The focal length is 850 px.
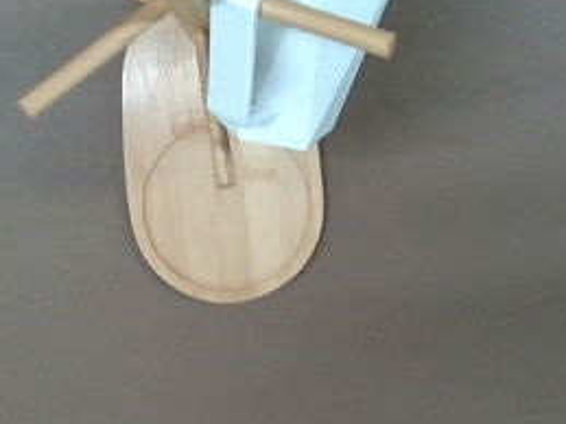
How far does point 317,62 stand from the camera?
0.369m

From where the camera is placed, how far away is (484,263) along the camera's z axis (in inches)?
24.39

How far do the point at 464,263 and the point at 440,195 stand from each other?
5.2 cm

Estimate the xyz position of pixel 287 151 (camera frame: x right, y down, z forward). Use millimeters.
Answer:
(3, -42, 596)

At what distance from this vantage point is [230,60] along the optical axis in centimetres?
35.7

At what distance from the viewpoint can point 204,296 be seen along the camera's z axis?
0.604 meters

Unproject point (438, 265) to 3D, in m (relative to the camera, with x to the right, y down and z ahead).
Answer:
(0.111, 0.039, 0.618)

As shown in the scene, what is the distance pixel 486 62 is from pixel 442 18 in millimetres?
43

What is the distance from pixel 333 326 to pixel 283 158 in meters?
0.129

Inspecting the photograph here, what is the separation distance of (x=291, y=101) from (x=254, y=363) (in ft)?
0.936

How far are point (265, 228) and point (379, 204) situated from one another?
8.3cm

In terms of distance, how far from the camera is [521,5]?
602 mm

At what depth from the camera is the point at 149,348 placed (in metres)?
0.617

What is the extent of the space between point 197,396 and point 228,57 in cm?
33.5

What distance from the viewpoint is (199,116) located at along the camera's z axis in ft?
1.934

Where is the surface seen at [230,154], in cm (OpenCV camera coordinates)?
(-3.7, -4.0, 58.8)

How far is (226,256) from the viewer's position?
603mm

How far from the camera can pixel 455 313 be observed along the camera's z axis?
622 millimetres
